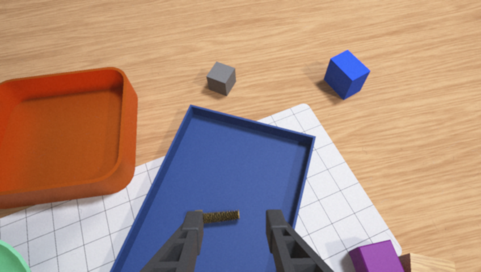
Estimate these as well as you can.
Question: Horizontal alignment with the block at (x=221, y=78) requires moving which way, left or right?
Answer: left

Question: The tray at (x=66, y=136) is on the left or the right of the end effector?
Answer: left

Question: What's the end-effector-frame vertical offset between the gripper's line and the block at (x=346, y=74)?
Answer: up 7.2 centimetres

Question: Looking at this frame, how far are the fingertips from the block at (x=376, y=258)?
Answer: 20.0 centimetres

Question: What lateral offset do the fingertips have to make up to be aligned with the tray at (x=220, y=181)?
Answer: left 1.4 centimetres

